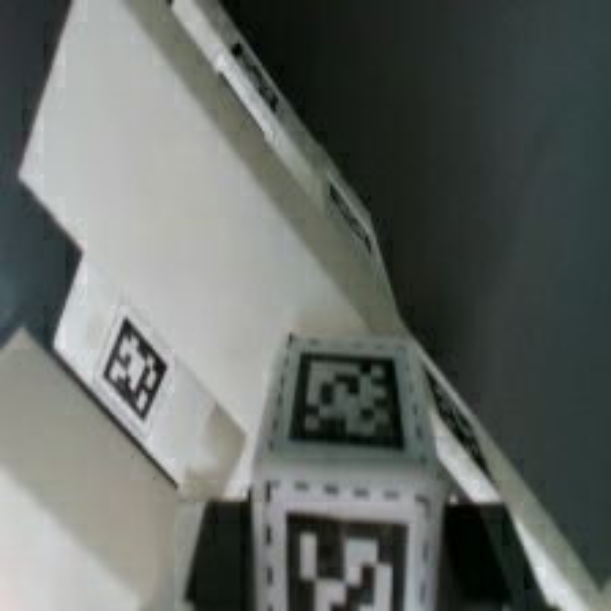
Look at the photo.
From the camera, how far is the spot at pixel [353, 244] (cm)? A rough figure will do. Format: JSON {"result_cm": 14}
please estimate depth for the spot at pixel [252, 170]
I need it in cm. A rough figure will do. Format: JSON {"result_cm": 10}
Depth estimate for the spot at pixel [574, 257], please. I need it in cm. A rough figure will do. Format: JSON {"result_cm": 21}
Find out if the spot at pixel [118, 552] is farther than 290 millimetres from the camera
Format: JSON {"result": false}
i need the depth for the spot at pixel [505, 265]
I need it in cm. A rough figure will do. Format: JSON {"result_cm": 21}
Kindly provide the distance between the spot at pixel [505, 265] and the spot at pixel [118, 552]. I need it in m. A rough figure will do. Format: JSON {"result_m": 0.18}
